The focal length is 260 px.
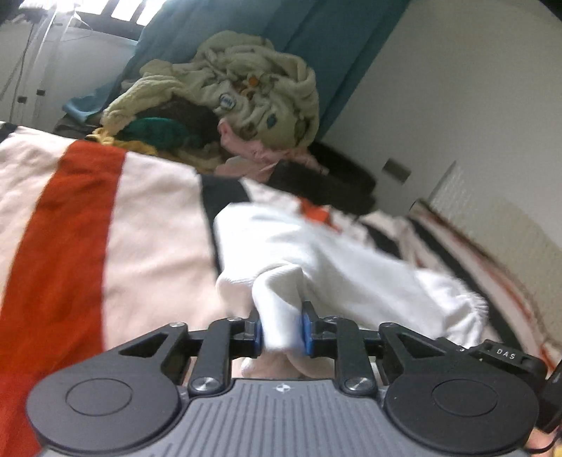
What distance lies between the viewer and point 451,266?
72.1 cm

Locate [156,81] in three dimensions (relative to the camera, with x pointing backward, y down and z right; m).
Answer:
(-0.783, -0.639, -0.505)

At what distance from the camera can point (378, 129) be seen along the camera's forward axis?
4.943ft

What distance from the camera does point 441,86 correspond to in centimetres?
116.2

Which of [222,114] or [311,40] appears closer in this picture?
[222,114]

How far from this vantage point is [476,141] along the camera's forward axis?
1.03 metres

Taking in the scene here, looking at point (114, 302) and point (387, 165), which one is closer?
point (114, 302)

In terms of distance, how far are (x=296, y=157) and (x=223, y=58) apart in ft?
2.00

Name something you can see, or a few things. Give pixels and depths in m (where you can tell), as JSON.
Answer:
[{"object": "white garment", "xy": [337, 260]}, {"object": "teal curtain", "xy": [316, 32], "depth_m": 1.227}, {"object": "white wall", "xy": [456, 87], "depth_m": 1.090}, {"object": "striped blanket", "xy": [105, 225], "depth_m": 0.197}]

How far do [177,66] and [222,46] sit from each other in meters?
0.25

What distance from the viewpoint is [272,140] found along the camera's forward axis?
3.478 ft

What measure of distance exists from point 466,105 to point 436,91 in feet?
0.74

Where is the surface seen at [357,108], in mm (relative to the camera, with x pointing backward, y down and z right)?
(-1625, -973, 506)

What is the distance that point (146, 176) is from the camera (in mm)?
284

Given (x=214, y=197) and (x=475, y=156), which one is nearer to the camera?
(x=214, y=197)

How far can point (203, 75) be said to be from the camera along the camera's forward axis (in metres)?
0.95

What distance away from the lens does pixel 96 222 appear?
7.55 inches

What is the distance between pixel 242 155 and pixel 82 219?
881 mm
